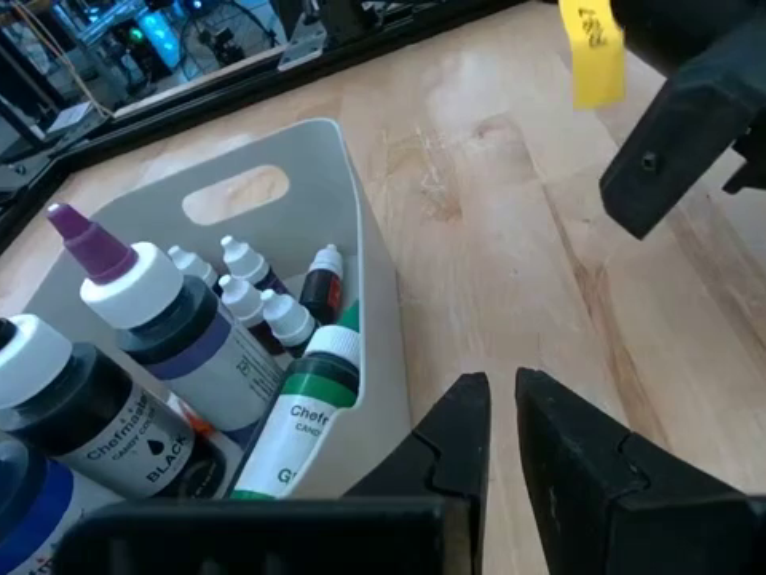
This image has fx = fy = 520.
How far must I push the gripper forward so the fingertips line up with the white bottle cap at x=3, y=380?
[a] 2.5 inches [b] 0.7 inches [c] 1.3 inches [d] 0.4 inches
c
Looking at the image, is the white bottle cap at x=3, y=380 situated on the gripper's left or right?
[a] right [b] left
b
